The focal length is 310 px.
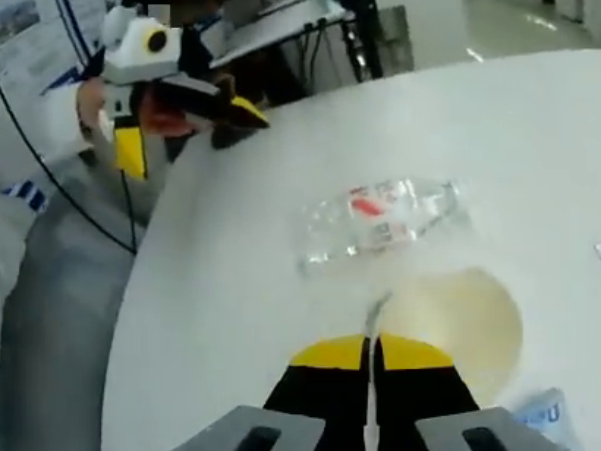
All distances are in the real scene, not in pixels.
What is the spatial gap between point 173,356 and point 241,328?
9.3 cm

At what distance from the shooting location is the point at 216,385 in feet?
0.875

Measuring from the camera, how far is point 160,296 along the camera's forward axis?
36.9cm

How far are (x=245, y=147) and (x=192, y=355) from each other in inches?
13.99

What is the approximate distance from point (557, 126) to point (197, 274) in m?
0.521

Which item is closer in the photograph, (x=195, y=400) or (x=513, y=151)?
(x=195, y=400)

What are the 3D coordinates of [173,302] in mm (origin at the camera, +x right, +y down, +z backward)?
(-160, 96, -354)

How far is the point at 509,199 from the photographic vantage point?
27.2 cm

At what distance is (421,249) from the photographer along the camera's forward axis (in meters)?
0.281

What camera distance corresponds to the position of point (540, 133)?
0.307m

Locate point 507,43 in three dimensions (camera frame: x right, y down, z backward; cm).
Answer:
(179.8, -164.4, -196.2)

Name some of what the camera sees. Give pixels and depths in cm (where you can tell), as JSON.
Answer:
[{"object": "cup", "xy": [472, 319]}, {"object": "bottle", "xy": [384, 217], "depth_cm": 25.9}]

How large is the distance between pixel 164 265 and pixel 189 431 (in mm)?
227

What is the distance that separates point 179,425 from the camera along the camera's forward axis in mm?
248

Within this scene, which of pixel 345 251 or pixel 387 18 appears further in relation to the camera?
pixel 387 18

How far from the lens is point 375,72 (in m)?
0.656

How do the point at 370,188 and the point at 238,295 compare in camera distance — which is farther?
the point at 238,295

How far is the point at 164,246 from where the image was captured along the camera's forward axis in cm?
43.0
